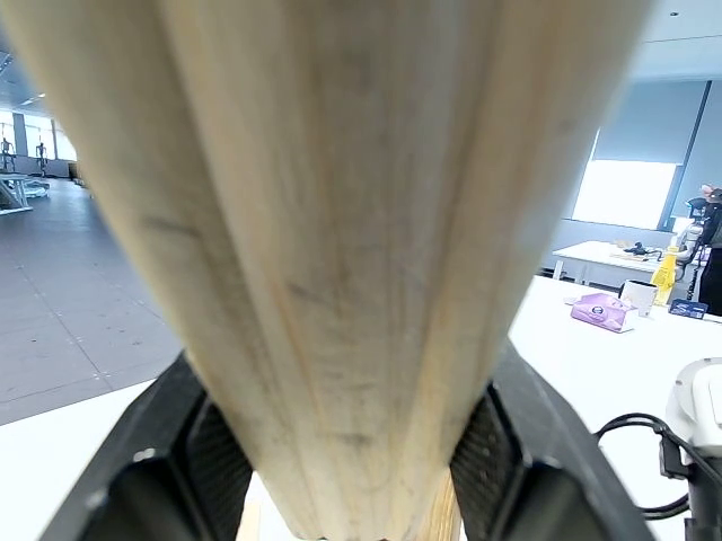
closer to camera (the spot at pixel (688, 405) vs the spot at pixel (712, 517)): The spot at pixel (712, 517)
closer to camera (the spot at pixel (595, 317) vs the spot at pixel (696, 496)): The spot at pixel (696, 496)
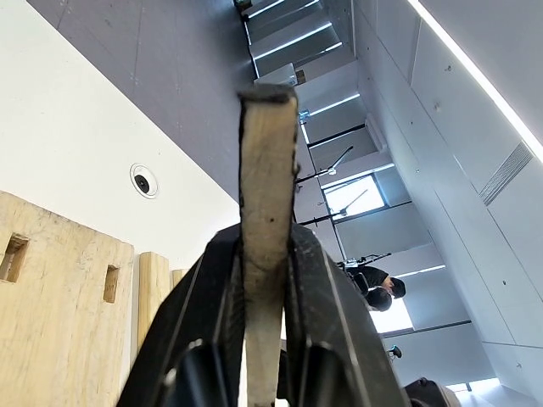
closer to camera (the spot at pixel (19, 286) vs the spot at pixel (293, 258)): The spot at pixel (293, 258)
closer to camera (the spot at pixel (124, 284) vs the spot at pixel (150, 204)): The spot at pixel (124, 284)
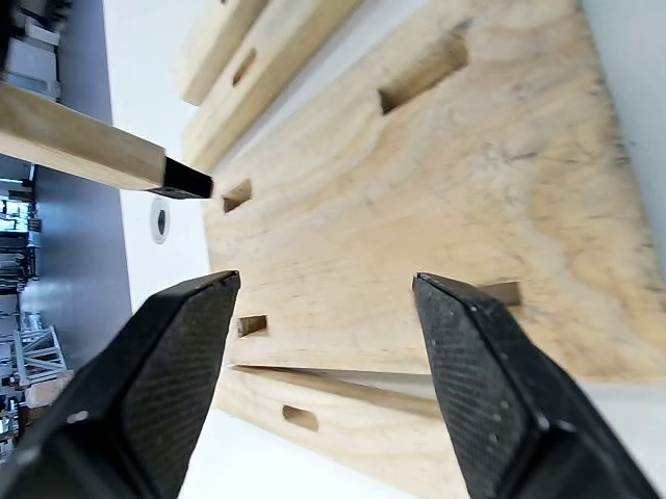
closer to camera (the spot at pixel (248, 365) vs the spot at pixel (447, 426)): The spot at pixel (447, 426)
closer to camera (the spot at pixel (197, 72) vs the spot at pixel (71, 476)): The spot at pixel (71, 476)
